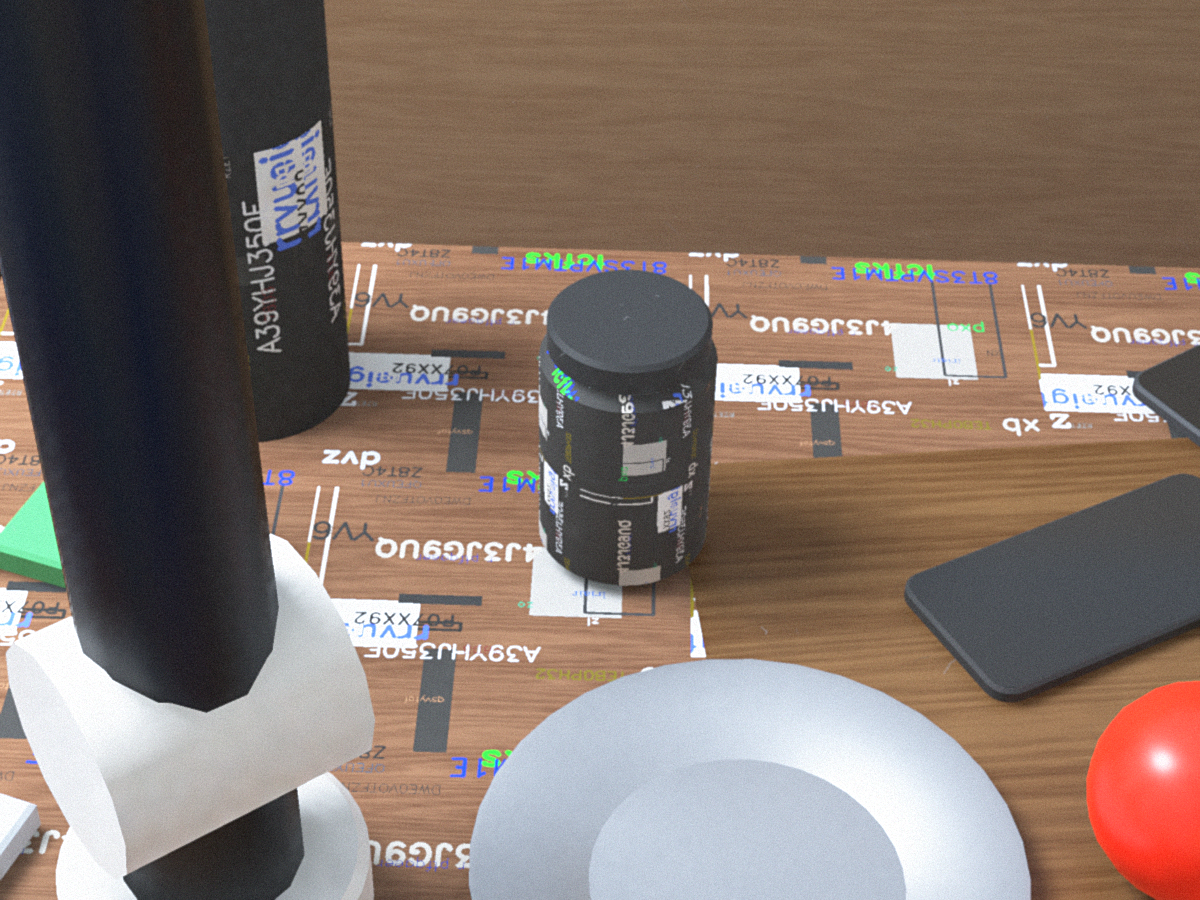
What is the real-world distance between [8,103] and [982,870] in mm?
460

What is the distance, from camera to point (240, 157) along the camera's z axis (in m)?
0.926

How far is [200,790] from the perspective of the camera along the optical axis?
2.353ft

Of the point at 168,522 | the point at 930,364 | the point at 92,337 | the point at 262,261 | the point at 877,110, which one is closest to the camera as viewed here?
the point at 92,337

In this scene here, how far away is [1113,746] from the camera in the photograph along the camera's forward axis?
0.818 m

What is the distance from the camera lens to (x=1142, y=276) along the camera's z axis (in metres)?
1.134

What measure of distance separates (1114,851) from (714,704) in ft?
0.548

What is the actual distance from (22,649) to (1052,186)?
86.5 cm

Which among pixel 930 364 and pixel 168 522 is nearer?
pixel 168 522

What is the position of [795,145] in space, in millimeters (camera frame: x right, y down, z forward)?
(121, -188, 1399)

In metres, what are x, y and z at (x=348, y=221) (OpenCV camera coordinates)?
(-0.161, -0.146, 1.446)

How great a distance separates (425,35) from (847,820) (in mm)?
660

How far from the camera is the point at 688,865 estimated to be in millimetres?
843

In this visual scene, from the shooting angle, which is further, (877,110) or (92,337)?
(877,110)

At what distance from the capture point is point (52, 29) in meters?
0.556

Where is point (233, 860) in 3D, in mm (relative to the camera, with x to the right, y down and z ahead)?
(-124, 139, 764)

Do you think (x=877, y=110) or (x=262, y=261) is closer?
(x=262, y=261)

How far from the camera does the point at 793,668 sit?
0.906 metres

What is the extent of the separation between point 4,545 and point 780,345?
375 mm

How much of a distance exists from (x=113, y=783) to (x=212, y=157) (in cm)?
20.8

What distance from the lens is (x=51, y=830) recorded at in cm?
85.6

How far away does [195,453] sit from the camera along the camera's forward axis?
652mm

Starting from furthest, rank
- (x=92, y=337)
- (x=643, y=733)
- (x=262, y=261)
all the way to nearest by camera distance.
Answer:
(x=262, y=261)
(x=643, y=733)
(x=92, y=337)
